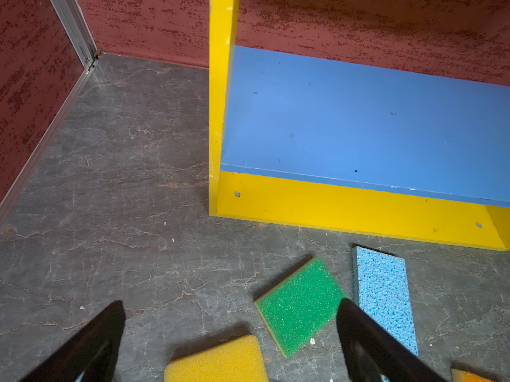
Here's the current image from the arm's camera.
Going from the yellow sponge seen at x=231, y=362 to the green sponge seen at x=299, y=305, what are the camera-frame left/right, up/down and forward/back distances? I need it in inches.
3.6 in right / 1.7 in up / 1.5 in forward
which way does the half-hidden blue sponge seen at x=380, y=269 need to move to get to the green sponge seen at x=299, y=305? left or right?
left
Down or up: in the picture, where is the yellow sponge seen at x=231, y=362 compared with the half-hidden blue sponge seen at x=380, y=269?
down
